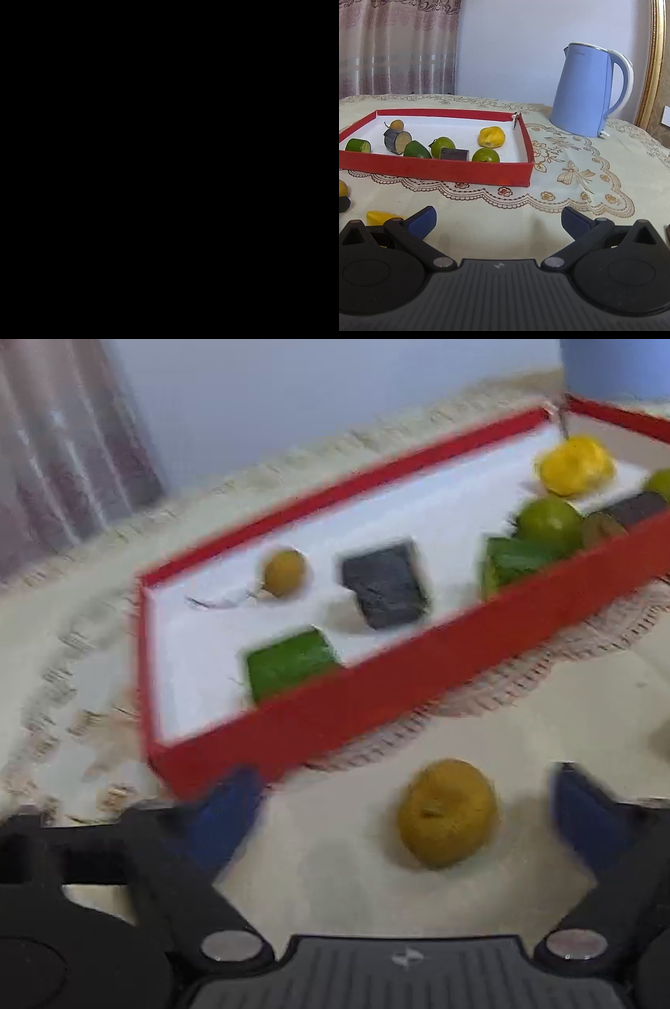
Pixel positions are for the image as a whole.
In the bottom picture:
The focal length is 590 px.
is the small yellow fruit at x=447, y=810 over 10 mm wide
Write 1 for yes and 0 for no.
1
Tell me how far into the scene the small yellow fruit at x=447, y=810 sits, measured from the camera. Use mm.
I'd say 149 mm.
